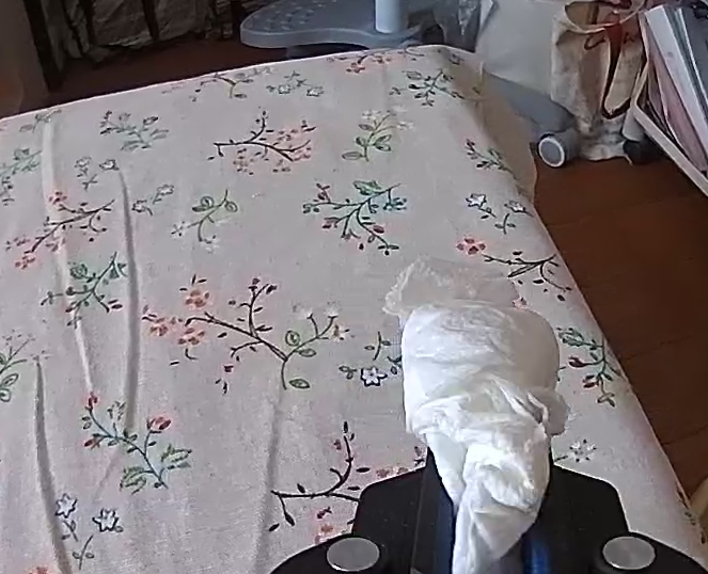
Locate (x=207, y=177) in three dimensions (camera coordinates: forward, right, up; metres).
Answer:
(0.311, -0.072, 0.052)

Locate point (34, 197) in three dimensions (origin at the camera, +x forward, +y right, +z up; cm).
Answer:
(31.2, -16.8, 4.3)

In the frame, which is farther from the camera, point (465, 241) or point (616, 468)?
point (465, 241)

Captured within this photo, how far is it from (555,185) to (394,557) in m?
0.913

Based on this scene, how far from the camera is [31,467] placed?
0.693 feet

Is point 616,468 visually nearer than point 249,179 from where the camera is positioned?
Yes

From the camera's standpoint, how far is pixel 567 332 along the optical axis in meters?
0.231

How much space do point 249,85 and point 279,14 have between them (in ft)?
2.285

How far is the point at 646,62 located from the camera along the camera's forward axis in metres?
0.788

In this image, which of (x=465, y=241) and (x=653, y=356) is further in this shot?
(x=653, y=356)

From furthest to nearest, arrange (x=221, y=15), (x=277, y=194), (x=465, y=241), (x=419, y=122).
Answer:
(x=221, y=15) → (x=419, y=122) → (x=277, y=194) → (x=465, y=241)

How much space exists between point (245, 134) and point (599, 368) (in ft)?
0.695

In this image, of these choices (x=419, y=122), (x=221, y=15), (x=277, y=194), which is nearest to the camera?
(x=277, y=194)

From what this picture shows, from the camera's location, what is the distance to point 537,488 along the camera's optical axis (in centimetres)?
7.9

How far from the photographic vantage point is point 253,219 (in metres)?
0.290

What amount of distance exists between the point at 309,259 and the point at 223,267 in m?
0.036

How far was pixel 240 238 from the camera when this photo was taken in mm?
281

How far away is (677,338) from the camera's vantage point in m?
0.722

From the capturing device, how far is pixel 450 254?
26.4 cm

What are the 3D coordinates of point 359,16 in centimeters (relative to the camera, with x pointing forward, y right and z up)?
(93.3, -0.3, 40.4)

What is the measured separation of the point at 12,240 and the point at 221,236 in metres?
0.112

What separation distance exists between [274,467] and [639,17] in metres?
0.793

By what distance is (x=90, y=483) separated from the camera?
0.207 meters
